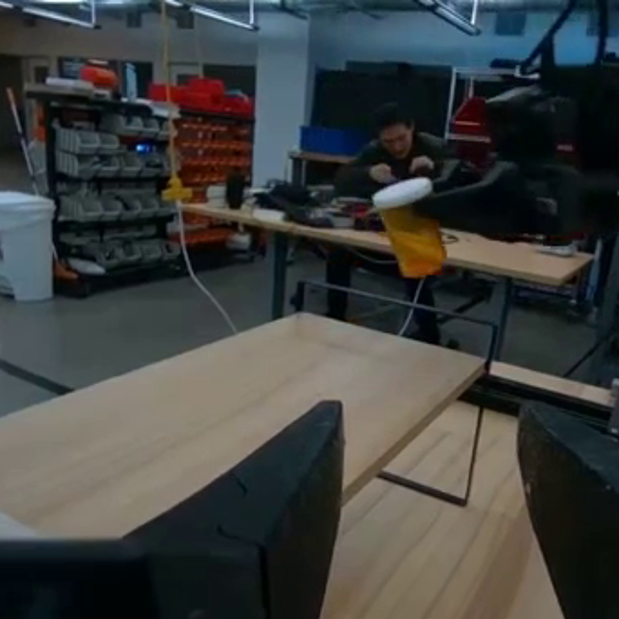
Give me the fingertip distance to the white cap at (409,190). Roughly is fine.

It measures 14 inches.

